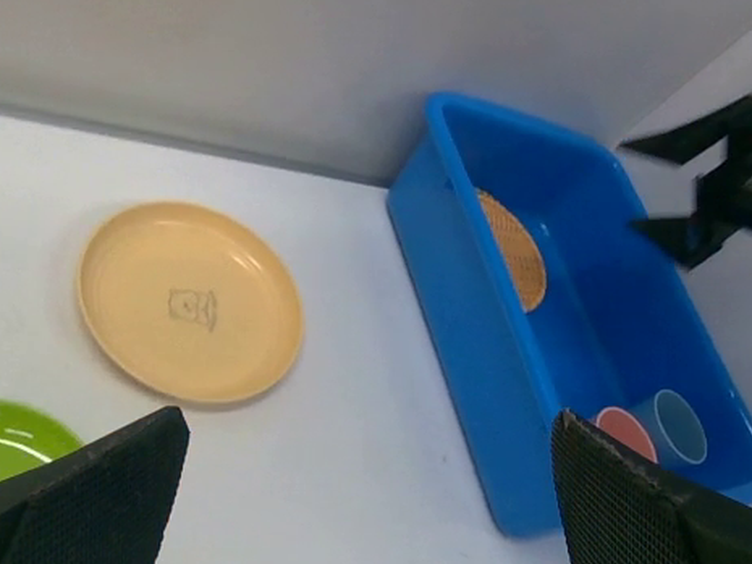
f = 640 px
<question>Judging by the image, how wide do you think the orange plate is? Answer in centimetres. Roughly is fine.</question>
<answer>The breadth of the orange plate is about 20 cm.</answer>
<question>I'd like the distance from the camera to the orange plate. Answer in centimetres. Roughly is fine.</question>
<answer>The orange plate has a depth from the camera of 56 cm.</answer>
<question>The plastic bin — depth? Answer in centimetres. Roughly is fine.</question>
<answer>From the lens, the plastic bin is about 89 cm away.</answer>
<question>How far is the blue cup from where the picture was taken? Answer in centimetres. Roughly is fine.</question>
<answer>Seen from the camera, the blue cup lies at a depth of 70 cm.</answer>
